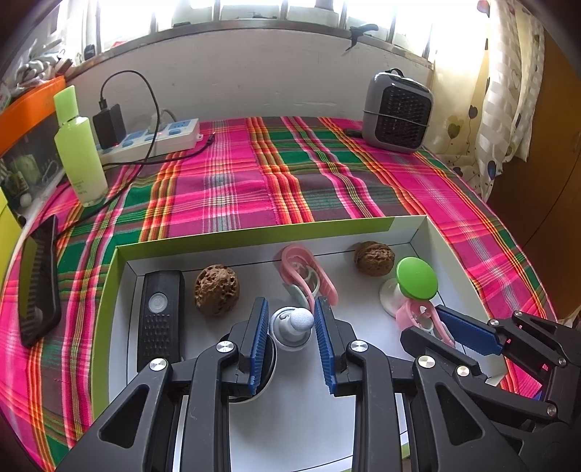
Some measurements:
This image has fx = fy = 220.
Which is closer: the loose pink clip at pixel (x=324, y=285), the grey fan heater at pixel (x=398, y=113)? Looking at the loose pink clip at pixel (x=324, y=285) and the grey fan heater at pixel (x=398, y=113), what sits nearer the lens is the loose pink clip.
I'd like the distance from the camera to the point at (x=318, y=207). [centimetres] The image puts the point at (x=318, y=207) at a depth of 20.8 centimetres.
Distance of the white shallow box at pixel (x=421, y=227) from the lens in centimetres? The camera is separated from the white shallow box at pixel (x=421, y=227) by 16.8 centimetres.
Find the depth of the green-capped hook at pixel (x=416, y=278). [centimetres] The green-capped hook at pixel (x=416, y=278) has a depth from the camera of 12.5 centimetres.
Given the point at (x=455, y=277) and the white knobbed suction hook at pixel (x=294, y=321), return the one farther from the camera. Measured from the camera, the farther of the point at (x=455, y=277) and the white knobbed suction hook at pixel (x=294, y=321) is the point at (x=455, y=277).
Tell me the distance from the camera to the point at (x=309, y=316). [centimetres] The image puts the point at (x=309, y=316) at a depth of 10.4 centimetres.
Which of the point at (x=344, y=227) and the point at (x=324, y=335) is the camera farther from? Between the point at (x=344, y=227) and the point at (x=324, y=335), the object deeper in the scene is the point at (x=344, y=227).
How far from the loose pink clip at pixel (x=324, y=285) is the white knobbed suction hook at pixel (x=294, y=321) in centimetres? The white knobbed suction hook at pixel (x=294, y=321) and the loose pink clip at pixel (x=324, y=285) sit about 4.1 centimetres from each other.
